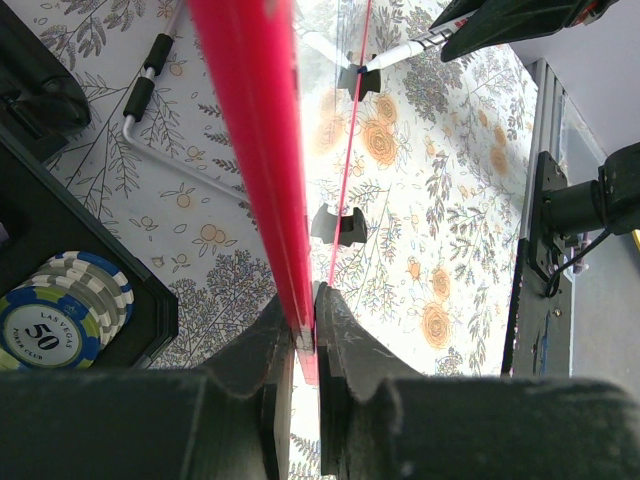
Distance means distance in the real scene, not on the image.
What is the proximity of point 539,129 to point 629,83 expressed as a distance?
22.8cm

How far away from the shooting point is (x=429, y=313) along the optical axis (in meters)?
0.38

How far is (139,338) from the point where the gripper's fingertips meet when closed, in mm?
78

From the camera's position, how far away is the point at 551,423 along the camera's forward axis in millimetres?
32

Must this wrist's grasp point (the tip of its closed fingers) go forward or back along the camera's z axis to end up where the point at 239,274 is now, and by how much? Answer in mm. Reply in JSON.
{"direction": "forward", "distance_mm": 120}

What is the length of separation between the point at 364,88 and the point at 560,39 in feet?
1.70

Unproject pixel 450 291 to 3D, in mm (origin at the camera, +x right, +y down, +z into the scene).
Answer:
(123, 49, 407)

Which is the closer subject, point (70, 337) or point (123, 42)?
point (70, 337)

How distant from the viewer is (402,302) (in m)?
0.36

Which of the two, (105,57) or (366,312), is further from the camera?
(366,312)

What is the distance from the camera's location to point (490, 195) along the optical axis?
499 millimetres

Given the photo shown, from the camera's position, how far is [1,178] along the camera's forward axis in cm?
15.7

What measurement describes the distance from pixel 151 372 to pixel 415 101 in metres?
0.45

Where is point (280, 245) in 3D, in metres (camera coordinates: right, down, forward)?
(-0.007, 0.001, 0.072)

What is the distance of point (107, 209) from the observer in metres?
0.23

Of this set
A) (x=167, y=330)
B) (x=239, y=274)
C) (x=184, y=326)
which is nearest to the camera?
(x=167, y=330)

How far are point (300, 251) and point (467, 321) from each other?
37.5cm

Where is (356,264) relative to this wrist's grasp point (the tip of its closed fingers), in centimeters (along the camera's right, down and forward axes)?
(3.2, -0.1, 18.8)

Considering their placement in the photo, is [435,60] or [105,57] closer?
[105,57]

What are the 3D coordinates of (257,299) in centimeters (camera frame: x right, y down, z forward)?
(-4.0, 3.8, 27.3)

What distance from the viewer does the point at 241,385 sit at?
67 mm

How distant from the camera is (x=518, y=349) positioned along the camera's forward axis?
18.05 inches

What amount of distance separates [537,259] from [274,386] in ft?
1.71

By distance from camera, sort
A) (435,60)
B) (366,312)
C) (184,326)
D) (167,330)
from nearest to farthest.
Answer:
1. (167,330)
2. (184,326)
3. (366,312)
4. (435,60)

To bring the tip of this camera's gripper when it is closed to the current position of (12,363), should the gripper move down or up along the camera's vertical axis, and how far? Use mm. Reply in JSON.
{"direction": "down", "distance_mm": 19}

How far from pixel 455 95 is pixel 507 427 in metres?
0.53

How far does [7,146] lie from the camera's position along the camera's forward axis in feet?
0.52
